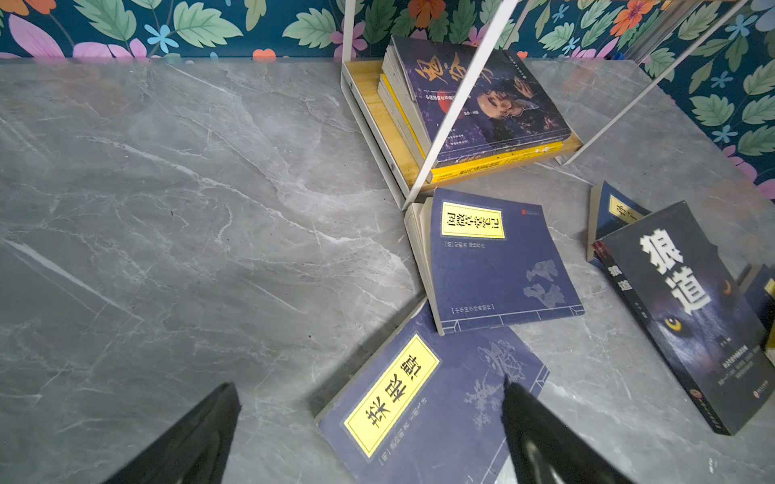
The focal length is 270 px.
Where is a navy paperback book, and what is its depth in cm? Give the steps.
Location: (501, 281)
Edges: (495, 198), (512, 324)
Size in pixels = √((512 - 495)² + (324 - 198)²) = 127 px
Real size ≈ 12.9 cm
Depth = focal length · real size / size in pixels = 270 · 12.9 / 127 = 27.4 cm
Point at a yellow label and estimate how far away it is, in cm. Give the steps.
Location: (375, 416)
Edges: (376, 382), (407, 407)
Size in pixels = √((407 - 376)² + (407 - 382)²) = 40 px
Real size ≈ 3.1 cm
Depth = focal length · real size / size in pixels = 270 · 3.1 / 40 = 20.9 cm
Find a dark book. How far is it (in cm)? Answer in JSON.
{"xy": [668, 273], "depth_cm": 32.1}
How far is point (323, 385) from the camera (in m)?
0.227
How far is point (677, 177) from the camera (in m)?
0.463
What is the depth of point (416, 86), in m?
0.292
